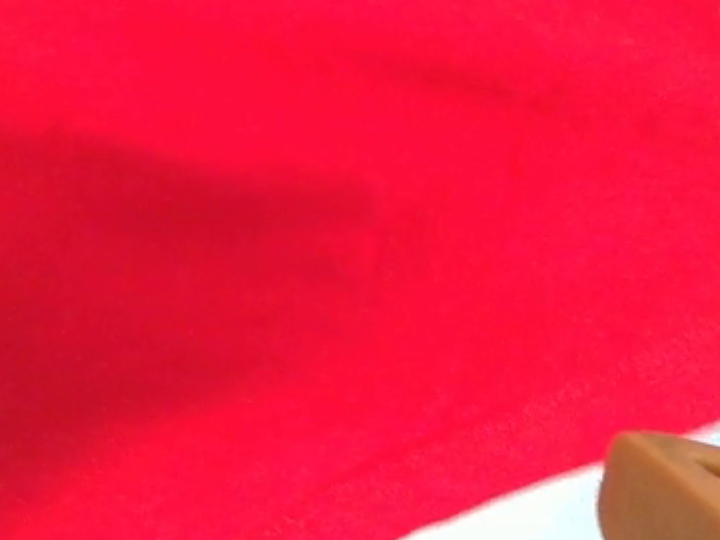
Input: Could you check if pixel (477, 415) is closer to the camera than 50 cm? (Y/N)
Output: Y
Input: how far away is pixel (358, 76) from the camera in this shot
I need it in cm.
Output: Around 19.0 cm.
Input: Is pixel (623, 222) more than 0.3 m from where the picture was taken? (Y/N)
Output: N
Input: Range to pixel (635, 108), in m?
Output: Pixel (635, 108) sits about 0.211 m away.
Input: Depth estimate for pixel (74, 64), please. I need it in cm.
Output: Close to 17.0 cm.
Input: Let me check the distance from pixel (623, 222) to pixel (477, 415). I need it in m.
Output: Roughly 0.064 m.
